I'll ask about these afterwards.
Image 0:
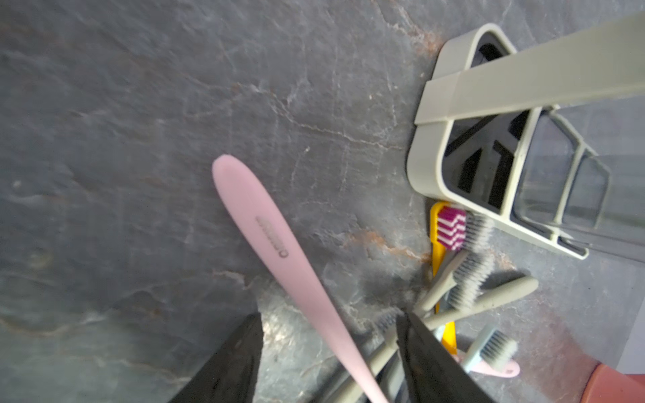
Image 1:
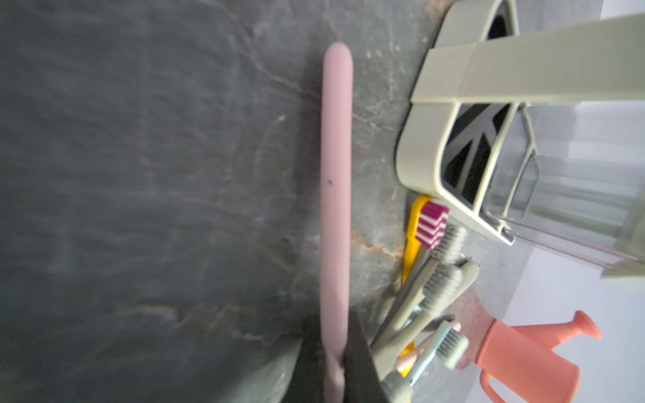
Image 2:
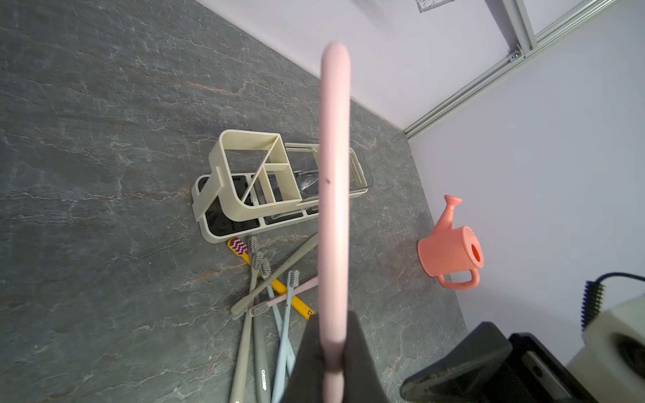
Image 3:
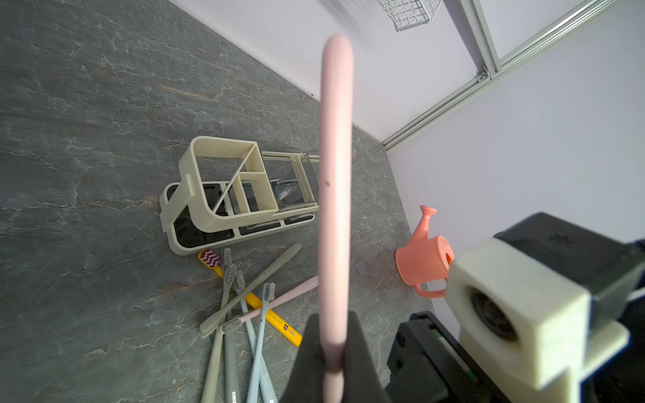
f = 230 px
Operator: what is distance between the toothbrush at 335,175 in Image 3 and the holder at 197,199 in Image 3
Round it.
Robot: roughly 7 inches
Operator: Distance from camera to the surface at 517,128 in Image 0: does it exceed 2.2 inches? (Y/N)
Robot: Y
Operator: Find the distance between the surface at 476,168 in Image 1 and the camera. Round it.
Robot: roughly 5 inches
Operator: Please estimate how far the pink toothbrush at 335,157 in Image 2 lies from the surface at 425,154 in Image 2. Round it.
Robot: roughly 34 inches
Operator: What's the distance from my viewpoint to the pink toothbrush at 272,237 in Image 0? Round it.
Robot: roughly 4 inches
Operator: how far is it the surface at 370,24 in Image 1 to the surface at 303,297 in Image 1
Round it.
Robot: roughly 3 inches
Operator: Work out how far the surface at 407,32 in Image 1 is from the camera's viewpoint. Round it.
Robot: roughly 3 inches
